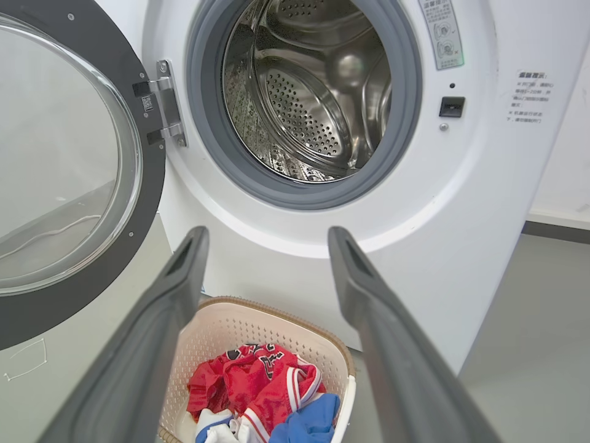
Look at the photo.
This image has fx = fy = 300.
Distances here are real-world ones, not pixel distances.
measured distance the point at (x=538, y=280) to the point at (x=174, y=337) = 37.9 in.
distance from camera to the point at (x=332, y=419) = 16.1 in.
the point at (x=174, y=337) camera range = 3.1 in.
